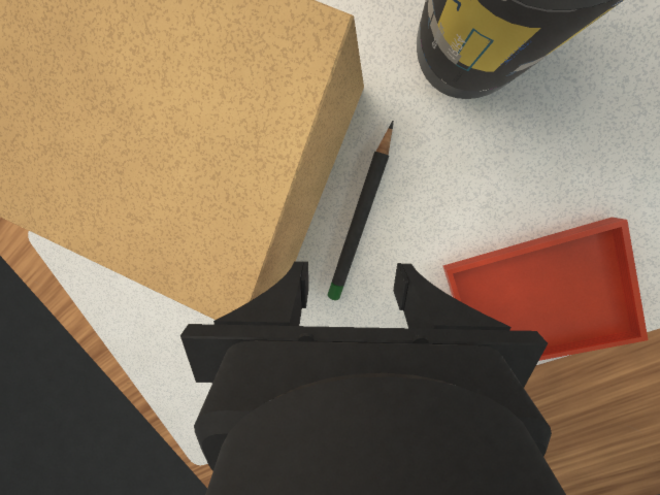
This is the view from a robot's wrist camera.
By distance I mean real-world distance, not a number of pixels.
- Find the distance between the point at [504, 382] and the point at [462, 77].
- 13.6 cm
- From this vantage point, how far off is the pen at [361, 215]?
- 17.7 cm
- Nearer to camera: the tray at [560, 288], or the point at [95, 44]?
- The point at [95, 44]
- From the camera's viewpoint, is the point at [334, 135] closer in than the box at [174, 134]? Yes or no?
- No
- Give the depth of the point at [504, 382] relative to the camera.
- 6.6 cm
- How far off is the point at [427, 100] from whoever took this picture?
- 16.2 cm
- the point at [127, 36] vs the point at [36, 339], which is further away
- The point at [36, 339]
